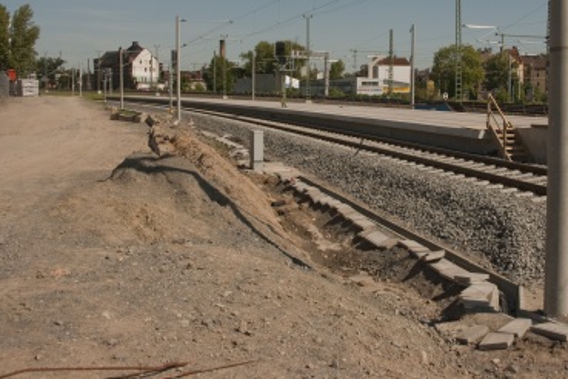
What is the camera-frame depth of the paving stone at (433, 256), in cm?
945.3
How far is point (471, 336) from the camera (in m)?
6.406
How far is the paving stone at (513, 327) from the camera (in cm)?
642.6
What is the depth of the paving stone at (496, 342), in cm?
609.0
